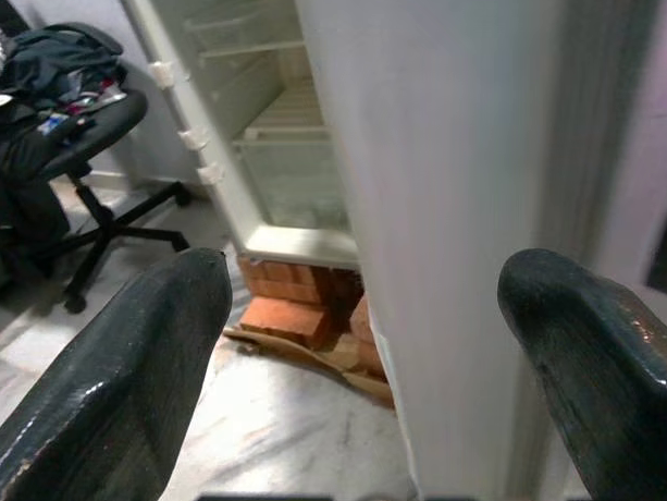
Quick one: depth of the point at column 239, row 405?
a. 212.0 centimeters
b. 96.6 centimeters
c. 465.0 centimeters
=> b
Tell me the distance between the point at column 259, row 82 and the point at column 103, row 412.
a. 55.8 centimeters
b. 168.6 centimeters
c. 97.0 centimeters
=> c
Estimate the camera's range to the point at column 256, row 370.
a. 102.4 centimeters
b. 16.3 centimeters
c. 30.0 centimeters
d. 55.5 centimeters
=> a
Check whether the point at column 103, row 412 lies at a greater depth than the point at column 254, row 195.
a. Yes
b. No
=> b
